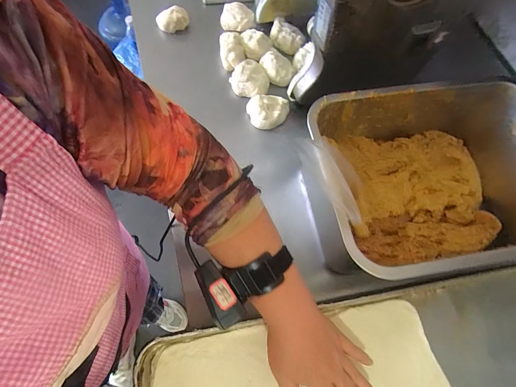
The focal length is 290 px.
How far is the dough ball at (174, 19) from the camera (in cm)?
66.0
